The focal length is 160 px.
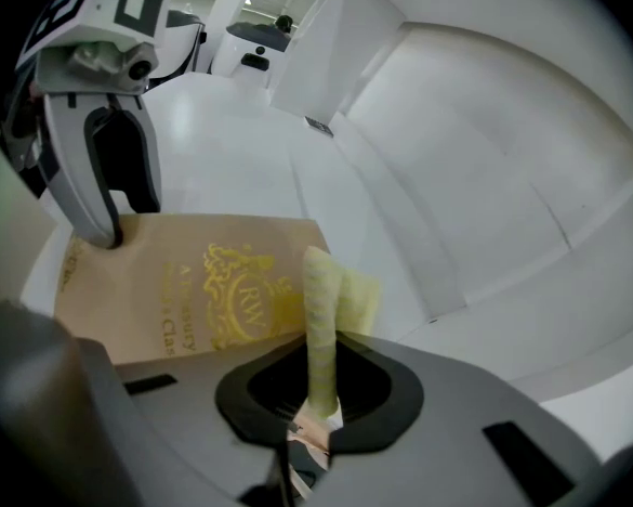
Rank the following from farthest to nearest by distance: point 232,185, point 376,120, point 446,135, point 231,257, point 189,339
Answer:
point 376,120, point 446,135, point 232,185, point 231,257, point 189,339

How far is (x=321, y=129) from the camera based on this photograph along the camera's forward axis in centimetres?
47.0

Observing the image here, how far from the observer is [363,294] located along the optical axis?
11.3cm

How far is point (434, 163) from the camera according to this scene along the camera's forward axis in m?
0.26

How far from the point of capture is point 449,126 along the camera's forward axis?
21.6 centimetres

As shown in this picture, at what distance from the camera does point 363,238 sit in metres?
0.25

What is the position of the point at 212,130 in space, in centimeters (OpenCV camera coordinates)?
(-20.3, -23.5, 24.3)

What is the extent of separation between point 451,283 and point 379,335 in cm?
16.3

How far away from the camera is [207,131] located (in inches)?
9.24

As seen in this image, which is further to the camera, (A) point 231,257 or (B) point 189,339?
(A) point 231,257

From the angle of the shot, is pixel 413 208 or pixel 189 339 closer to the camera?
pixel 189 339

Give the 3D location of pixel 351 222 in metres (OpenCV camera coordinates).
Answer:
(0.057, -0.051, 0.261)

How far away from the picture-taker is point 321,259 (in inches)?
3.92

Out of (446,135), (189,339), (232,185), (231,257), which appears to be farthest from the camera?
(446,135)

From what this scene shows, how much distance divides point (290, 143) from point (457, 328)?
44.5 cm

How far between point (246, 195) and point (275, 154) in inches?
5.41

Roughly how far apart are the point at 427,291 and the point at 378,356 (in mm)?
247

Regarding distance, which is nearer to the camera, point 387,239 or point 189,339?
point 189,339

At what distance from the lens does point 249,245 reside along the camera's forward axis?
12.7 centimetres

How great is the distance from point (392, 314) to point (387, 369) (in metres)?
0.17

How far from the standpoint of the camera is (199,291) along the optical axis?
93 mm

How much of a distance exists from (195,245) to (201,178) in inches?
5.41

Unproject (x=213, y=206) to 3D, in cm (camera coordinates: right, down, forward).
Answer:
(-12.2, -5.5, 17.3)
